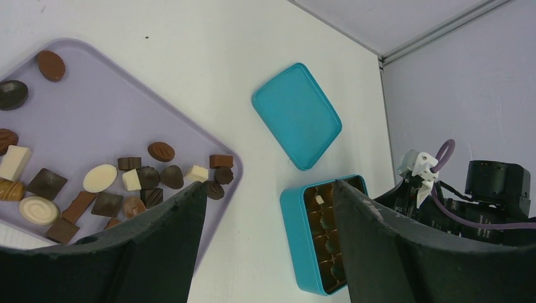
- To correct an aim that landed on the teal lid at x=291, y=103 when the chocolate at x=47, y=183 was the target, which way in the image should it move, right or left?
- Left.
- If a cloth is pulled across the picture starting from the left edge, which gets covered first: the chocolate at x=47, y=183 or the teal lid at x=291, y=103?
- The chocolate.
- Is the lavender tray at x=90, y=119 closer to the image's right edge than to its left edge?
- No.
- If you slide a sheet of paper up over the printed photo from its bottom edge, which of the teal lid at x=291, y=103 or the chocolate at x=47, y=183 gets hidden first?
- The chocolate.
